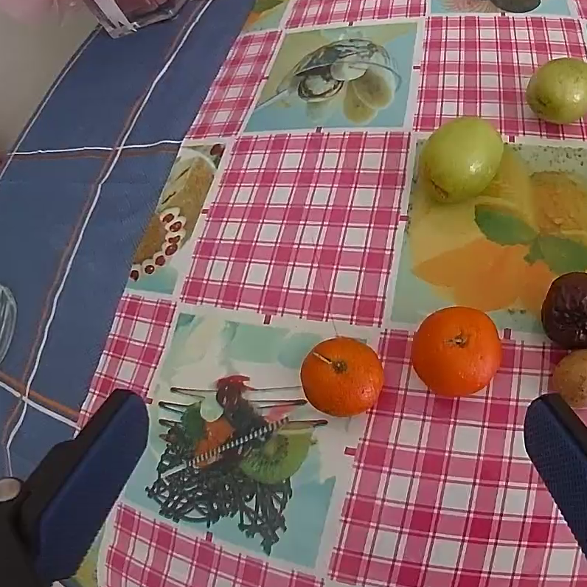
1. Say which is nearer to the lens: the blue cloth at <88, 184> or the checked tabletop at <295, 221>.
The checked tabletop.
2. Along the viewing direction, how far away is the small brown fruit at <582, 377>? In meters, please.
0.160 m.
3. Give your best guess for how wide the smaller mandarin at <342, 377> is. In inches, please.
1.4 in.
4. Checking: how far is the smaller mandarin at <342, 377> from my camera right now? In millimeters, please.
186 mm.
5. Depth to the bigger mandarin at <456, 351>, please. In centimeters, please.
17.3 cm.
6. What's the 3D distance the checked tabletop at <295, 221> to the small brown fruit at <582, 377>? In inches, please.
6.9 in.
